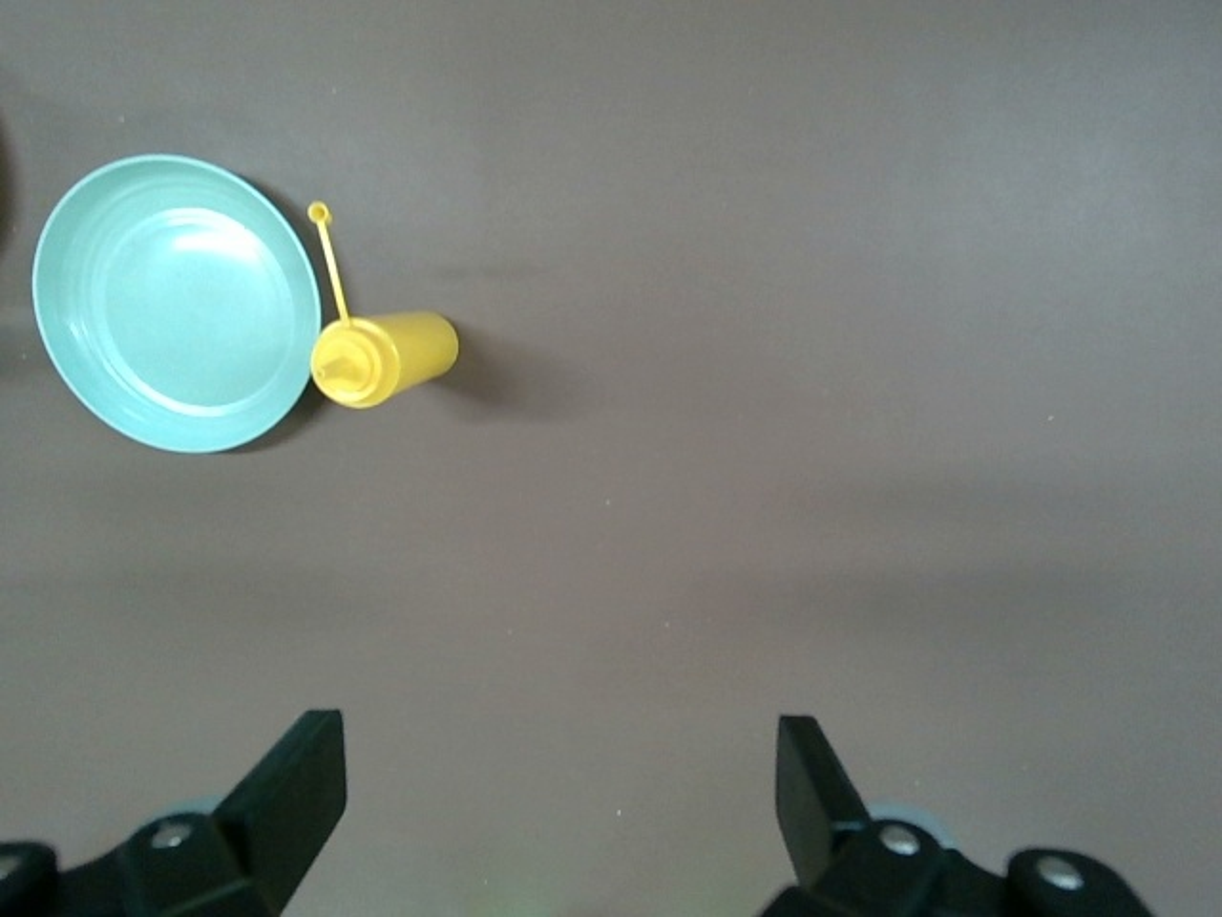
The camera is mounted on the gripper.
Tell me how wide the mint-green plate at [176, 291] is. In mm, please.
197 millimeters

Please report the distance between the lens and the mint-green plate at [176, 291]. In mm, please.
517 millimeters

